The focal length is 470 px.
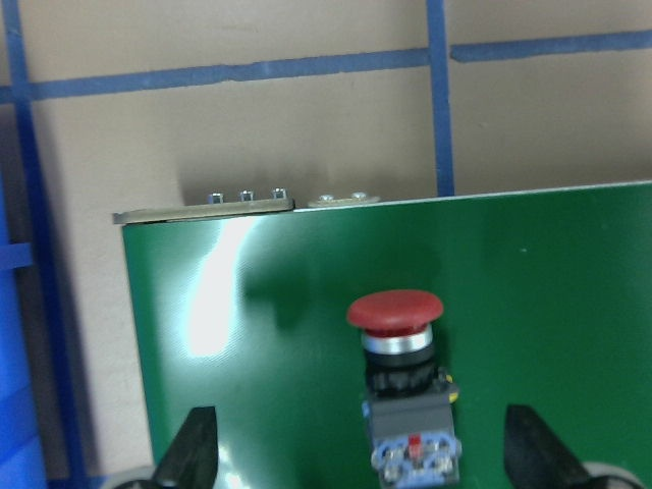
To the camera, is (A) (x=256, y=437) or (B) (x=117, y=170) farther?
(B) (x=117, y=170)

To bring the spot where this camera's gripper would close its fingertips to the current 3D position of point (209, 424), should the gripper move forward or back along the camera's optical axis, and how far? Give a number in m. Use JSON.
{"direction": "back", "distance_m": 0.024}

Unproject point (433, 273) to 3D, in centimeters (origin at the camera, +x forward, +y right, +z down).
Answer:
(21.5, 4.8, 1.2)

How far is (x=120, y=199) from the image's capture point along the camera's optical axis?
10.92 inches

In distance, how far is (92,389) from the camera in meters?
0.288

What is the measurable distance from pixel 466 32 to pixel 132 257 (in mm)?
217

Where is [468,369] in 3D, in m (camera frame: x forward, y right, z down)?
(0.219, 0.065, 0.057)

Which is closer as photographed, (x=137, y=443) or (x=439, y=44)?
(x=439, y=44)

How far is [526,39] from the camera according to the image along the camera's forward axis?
27.0 centimetres

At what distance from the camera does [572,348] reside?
0.716 feet

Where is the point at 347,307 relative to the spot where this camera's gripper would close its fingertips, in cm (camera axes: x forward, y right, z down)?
(5.5, -0.4, -3.0)

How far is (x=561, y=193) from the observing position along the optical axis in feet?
0.689

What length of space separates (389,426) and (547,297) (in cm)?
9.2

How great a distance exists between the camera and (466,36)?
10.61 inches

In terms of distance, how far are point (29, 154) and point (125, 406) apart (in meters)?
0.161

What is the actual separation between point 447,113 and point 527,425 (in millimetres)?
191

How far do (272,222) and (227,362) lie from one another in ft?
0.223

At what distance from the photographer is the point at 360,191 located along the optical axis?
0.278m

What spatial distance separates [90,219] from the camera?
27.8cm

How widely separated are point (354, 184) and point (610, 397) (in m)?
0.169

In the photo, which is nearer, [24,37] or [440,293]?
[440,293]

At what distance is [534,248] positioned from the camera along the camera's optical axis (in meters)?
0.214

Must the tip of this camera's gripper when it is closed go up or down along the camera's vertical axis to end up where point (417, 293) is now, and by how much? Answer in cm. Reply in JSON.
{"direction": "up", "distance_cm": 3.6}

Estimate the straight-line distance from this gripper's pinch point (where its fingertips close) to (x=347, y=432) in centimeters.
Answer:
6.8

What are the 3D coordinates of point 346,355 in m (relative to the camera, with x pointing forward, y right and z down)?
(0.218, 0.008, 0.050)
